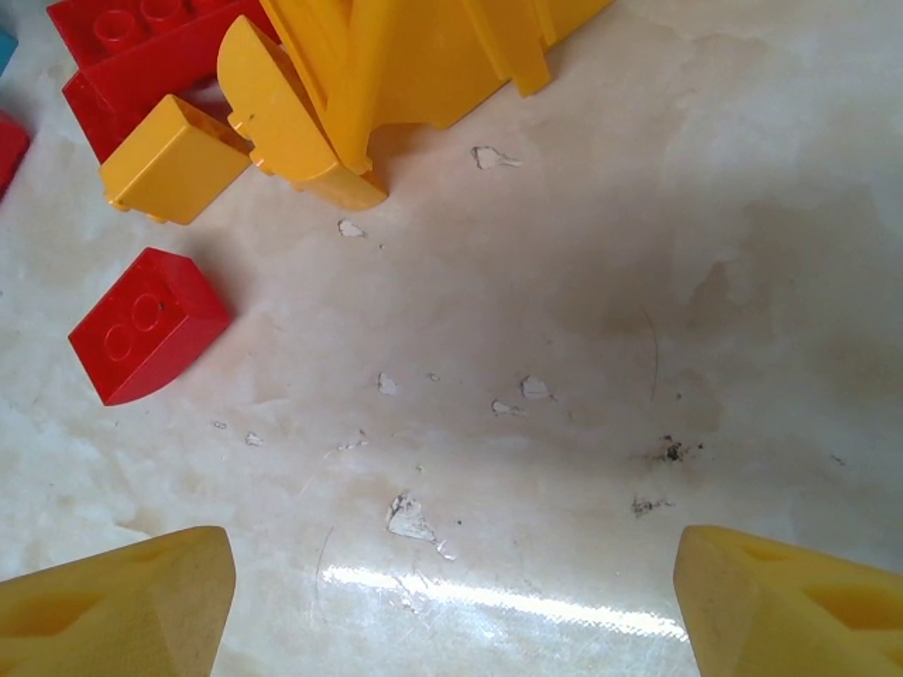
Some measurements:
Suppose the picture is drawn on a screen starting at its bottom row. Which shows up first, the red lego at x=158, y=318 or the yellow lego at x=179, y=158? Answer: The red lego
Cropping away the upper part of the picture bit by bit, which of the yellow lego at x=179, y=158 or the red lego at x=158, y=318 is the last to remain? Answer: The red lego
